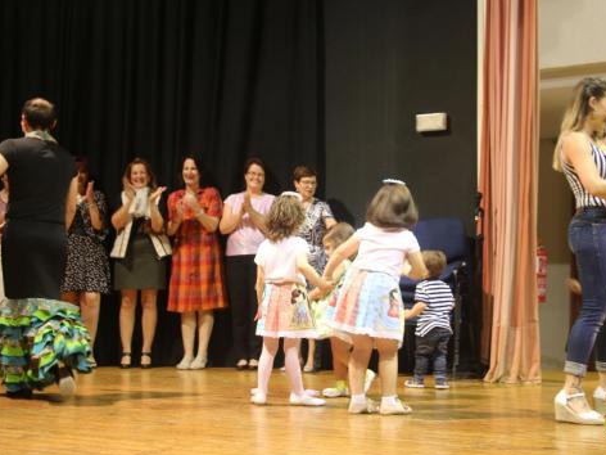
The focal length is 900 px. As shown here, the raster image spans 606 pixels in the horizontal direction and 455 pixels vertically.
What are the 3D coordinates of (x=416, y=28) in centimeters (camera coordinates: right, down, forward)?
(83, -146, 659)

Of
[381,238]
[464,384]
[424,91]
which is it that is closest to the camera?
[381,238]

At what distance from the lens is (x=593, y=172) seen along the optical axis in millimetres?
3353

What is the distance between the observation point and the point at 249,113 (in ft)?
23.0

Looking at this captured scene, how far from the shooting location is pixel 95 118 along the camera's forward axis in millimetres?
7339

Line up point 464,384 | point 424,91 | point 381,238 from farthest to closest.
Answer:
point 424,91 → point 464,384 → point 381,238

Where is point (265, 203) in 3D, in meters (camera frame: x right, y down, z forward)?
(-0.28, -0.17, 6.59)

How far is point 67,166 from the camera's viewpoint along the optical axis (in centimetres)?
445

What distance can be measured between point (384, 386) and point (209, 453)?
4.12 feet

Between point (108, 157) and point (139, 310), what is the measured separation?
1.26 meters

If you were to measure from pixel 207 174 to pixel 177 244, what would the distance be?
2.11 ft

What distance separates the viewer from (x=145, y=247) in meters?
6.77

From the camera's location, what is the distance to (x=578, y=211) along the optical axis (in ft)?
11.4

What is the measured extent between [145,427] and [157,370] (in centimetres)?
306

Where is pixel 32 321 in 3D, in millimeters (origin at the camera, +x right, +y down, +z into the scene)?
(-1290, 451, 4313)

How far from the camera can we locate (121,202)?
7125 millimetres

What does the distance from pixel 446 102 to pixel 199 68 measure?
6.57 feet

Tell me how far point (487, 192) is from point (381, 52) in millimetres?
1406

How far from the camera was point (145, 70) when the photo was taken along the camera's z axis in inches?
287

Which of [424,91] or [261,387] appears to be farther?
[424,91]

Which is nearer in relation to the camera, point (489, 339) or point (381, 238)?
point (381, 238)

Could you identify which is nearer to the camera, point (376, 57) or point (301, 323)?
point (301, 323)

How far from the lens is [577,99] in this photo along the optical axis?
3532 mm
